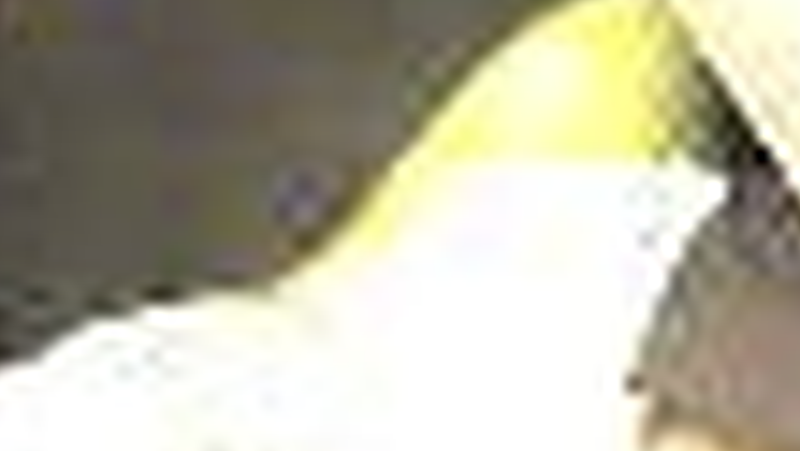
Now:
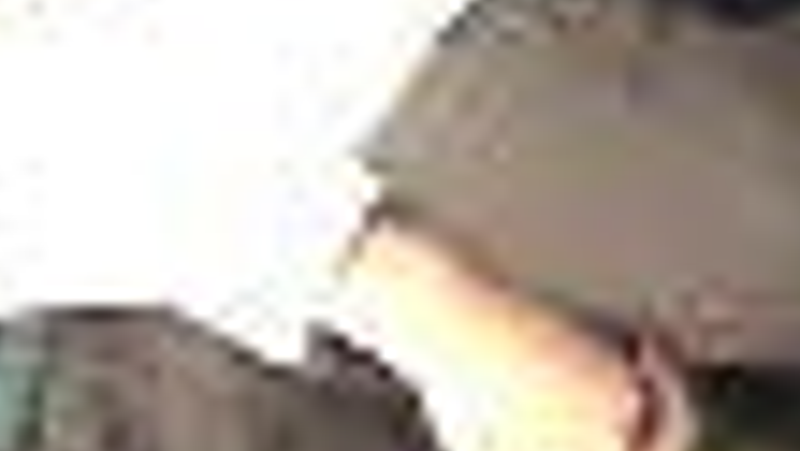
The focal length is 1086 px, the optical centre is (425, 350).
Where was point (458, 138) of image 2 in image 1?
[696, 352]
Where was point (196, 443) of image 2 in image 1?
out of view
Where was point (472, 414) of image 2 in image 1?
out of view
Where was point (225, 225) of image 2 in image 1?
out of view
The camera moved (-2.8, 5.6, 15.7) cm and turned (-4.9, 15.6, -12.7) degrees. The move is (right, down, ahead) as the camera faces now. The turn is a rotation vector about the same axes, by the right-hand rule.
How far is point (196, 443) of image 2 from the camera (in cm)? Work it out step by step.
In image 1: out of view, so can't triangulate
Depth ~ 53.0 cm
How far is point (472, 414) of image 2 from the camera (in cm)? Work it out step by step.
In image 1: out of view, so can't triangulate
Depth ~ 46.0 cm
